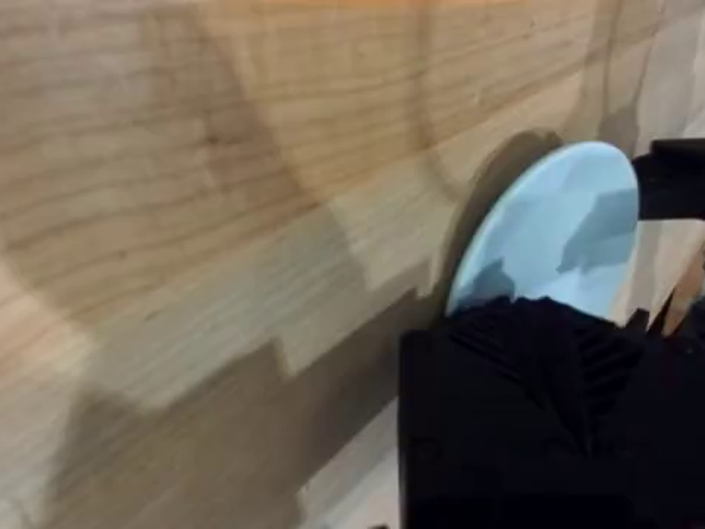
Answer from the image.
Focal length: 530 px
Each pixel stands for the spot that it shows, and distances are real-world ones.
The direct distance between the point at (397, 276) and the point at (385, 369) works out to 0.031 metres.
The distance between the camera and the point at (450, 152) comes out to 0.160 metres.
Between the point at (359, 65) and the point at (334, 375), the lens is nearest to the point at (359, 65).
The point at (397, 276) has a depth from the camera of 0.159 metres.
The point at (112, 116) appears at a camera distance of 0.086 metres.
